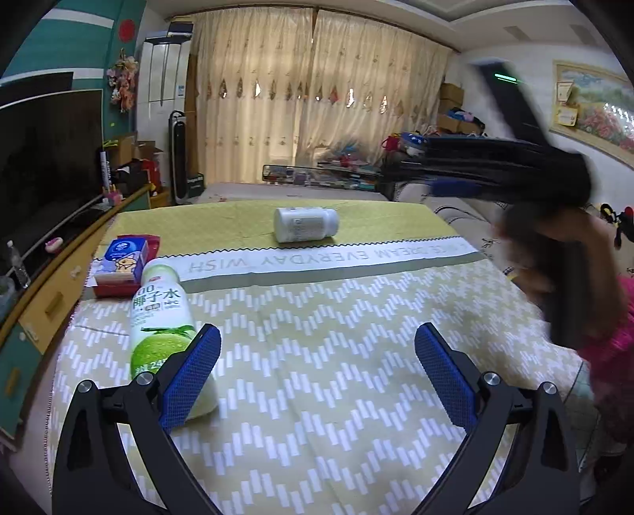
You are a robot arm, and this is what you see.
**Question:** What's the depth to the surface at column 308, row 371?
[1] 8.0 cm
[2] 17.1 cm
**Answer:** [2]

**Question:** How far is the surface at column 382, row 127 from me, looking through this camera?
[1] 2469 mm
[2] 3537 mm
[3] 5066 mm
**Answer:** [1]

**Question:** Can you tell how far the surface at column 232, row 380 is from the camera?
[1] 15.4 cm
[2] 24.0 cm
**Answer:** [1]

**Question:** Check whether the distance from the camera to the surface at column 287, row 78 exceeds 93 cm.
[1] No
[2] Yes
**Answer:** [2]

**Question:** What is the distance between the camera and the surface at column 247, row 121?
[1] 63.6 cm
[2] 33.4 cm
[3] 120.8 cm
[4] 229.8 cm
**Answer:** [4]

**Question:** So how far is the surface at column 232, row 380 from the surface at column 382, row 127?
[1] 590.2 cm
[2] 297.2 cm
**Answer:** [2]

